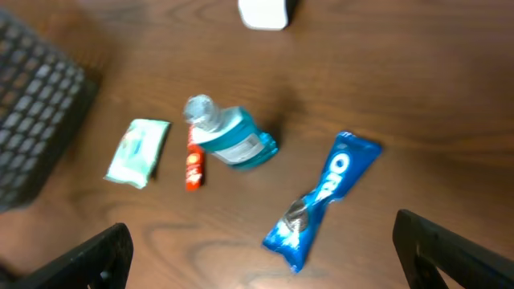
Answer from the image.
1. For this photo, is the teal pouch at pixel (136, 156) or the blue cookie packet at pixel (354, 153) closer to the camera?
The blue cookie packet is closer to the camera.
2. Tell me how far into the scene the bottle at pixel (226, 132) sits, measured from the camera. Give it in millimetres.
Depth: 290 millimetres.
